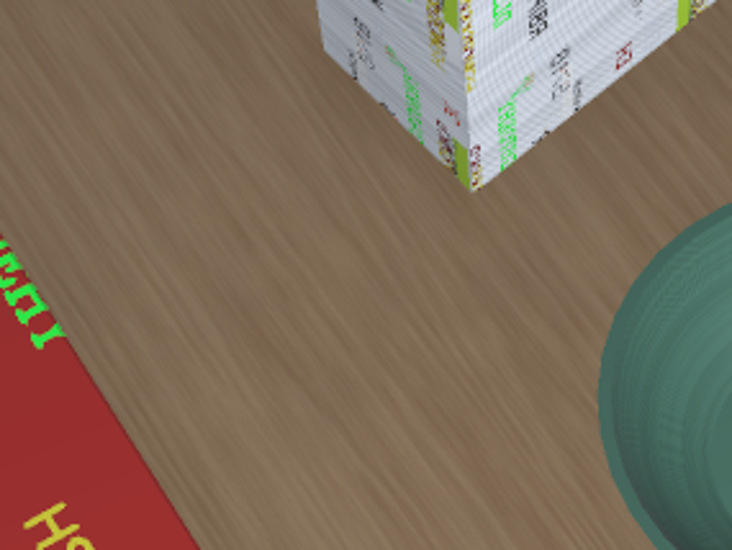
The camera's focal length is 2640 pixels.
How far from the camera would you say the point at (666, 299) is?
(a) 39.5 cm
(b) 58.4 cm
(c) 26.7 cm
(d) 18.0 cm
(b)
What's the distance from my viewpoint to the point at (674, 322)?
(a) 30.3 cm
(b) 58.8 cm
(b)
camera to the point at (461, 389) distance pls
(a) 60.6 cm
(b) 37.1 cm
(a)
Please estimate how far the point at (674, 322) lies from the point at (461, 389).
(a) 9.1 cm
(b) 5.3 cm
(b)
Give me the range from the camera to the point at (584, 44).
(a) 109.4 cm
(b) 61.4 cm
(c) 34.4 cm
(b)
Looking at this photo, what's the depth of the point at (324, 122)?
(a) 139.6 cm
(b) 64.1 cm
(b)
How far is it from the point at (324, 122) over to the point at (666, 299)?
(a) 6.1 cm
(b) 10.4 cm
(b)
